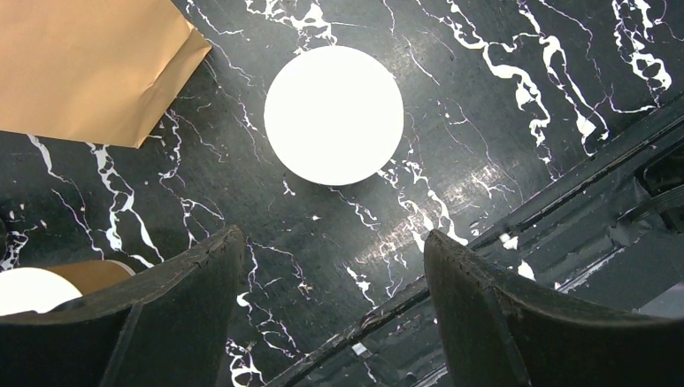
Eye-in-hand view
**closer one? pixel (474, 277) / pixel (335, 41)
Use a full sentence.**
The nearer to the camera, of pixel (474, 277) and pixel (335, 41), is pixel (474, 277).

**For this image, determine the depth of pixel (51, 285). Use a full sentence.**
Pixel (51, 285) appears at a camera distance of 24.3 cm.

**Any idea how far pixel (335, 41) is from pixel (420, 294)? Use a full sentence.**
A straight line from pixel (335, 41) to pixel (420, 294) would be 23.6 cm long.

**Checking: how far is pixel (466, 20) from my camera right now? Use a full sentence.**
The distance between the lens and pixel (466, 20) is 33.3 cm.

